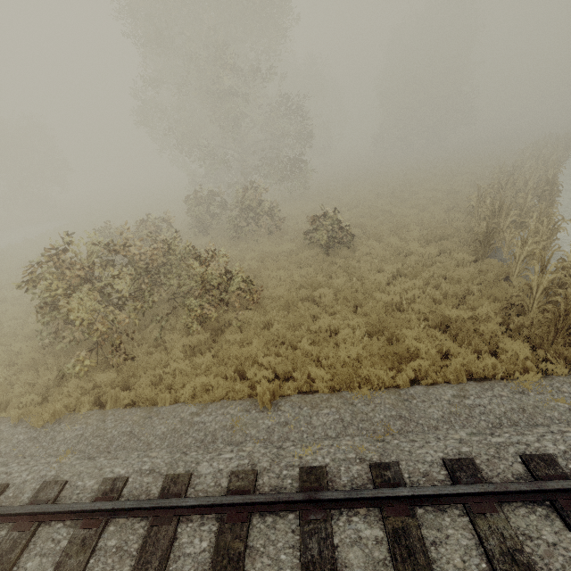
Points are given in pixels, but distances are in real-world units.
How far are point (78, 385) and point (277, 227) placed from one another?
1149 centimetres

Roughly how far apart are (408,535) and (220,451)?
9.45ft

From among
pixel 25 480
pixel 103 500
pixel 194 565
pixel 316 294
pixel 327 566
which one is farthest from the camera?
pixel 316 294

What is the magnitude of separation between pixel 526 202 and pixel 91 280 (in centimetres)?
1688

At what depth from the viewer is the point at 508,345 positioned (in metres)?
6.11

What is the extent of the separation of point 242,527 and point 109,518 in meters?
1.97

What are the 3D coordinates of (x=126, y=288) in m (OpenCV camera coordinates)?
(-4.29, 0.08, 7.70)

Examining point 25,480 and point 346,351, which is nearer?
point 25,480

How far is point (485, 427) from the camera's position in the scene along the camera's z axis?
4.60 m

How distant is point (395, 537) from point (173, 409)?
439 cm

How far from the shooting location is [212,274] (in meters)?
7.80

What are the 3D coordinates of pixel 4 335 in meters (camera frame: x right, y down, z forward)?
(-9.61, 1.70, 9.78)

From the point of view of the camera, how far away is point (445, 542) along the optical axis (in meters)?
3.32

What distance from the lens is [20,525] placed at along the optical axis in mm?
4051

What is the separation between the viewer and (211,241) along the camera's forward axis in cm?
1592

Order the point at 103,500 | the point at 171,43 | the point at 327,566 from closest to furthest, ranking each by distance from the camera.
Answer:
the point at 327,566, the point at 103,500, the point at 171,43

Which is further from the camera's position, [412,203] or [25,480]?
[412,203]

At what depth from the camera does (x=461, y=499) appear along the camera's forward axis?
142 inches

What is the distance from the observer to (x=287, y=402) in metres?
5.61

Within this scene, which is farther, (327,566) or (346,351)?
(346,351)
